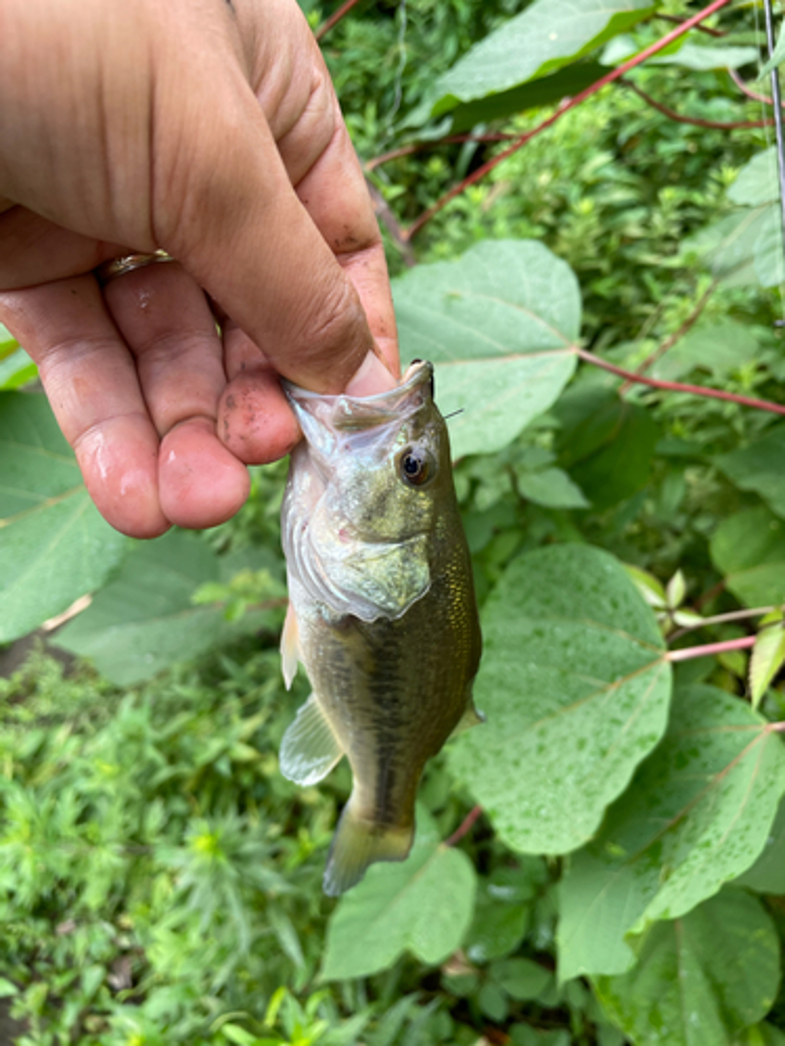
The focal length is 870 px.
What's the depth to the point at (300, 237)? (Unit: inches) Answer in a sentence. Answer: The point at (300, 237) lies at roughly 7 inches from the camera.
Tell me the distance between the camera and the broad green leaf at (562, 697). (Unit: inches) Answer in a sentence. Answer: The distance between the camera and the broad green leaf at (562, 697) comes out to 11 inches.
Which of the point at (377, 492) and the point at (174, 72) is the camera farther from? Answer in a sentence. Answer: Of the pair the point at (377, 492) and the point at (174, 72), the one farther out is the point at (377, 492).
Estimate the distance from the camera to the point at (189, 197). (Unit: inches) Answer in a sentence. Answer: From the viewpoint of this photo, the point at (189, 197) is 7 inches away.
How far do you reckon the point at (377, 492) is from the broad green leaf at (562, 697)? (Unit: inches) Answer in a sentence. Answer: Taking depth into account, the point at (377, 492) and the broad green leaf at (562, 697) are 4 inches apart.
